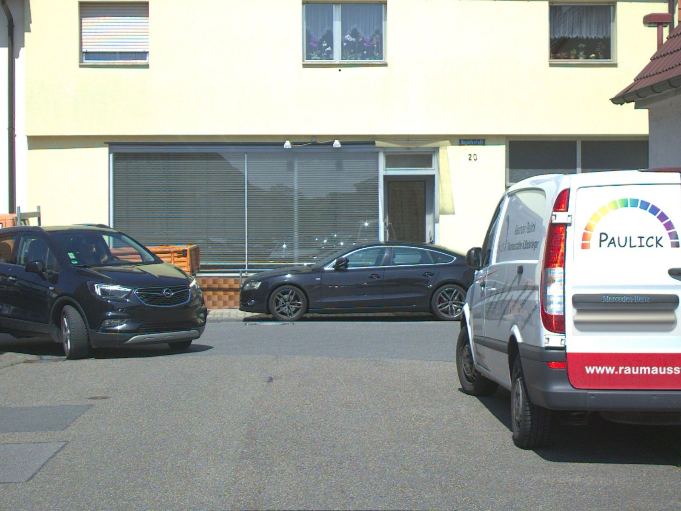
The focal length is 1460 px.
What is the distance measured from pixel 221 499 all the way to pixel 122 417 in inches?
151

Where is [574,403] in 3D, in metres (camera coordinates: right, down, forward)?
(1.45, 0.91, 9.06)

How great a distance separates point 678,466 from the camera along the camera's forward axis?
9.59 metres

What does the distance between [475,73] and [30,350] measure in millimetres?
11750

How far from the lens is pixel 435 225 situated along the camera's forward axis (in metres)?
32.1

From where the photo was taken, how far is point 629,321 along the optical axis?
9225 millimetres

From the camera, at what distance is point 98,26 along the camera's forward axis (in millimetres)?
27866

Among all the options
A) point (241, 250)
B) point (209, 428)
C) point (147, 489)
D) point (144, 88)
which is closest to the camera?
point (147, 489)

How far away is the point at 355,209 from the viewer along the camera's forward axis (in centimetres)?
3205

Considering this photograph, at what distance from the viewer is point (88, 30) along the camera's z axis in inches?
1090

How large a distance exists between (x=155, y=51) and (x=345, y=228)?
21.0 feet

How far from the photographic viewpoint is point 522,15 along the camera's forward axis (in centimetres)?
2785

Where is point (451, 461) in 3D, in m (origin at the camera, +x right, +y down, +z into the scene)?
(0.73, 1.34, 9.56)

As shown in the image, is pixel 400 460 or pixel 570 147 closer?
pixel 400 460

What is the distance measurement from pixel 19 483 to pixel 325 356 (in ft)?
29.8

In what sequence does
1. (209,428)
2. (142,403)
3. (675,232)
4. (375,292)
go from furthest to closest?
(375,292) → (142,403) → (209,428) → (675,232)

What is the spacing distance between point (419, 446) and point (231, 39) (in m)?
18.6

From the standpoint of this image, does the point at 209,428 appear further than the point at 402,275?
No

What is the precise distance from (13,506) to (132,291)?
9345mm

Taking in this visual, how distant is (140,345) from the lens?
17.5 metres

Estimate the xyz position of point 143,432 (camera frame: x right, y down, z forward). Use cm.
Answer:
(-147, 131, 1087)

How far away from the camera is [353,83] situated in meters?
27.8

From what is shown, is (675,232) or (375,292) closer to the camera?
(675,232)
